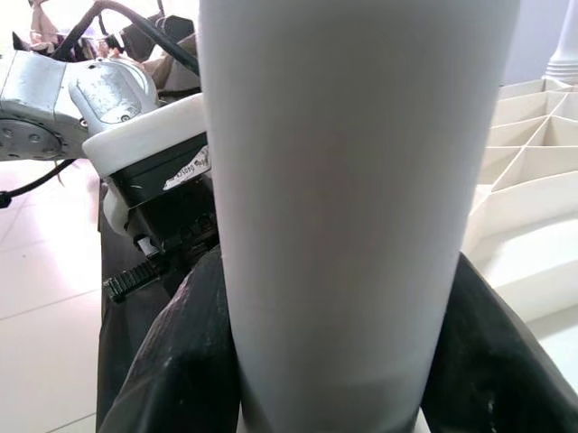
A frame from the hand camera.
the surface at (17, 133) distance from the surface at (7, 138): 0.7 cm
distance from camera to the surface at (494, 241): 24.4 cm
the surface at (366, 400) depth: 5.7 cm
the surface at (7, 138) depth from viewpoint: 21.5 cm
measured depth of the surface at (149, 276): 18.7 cm
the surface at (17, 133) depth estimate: 21.3 cm
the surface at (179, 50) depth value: 18.8 cm
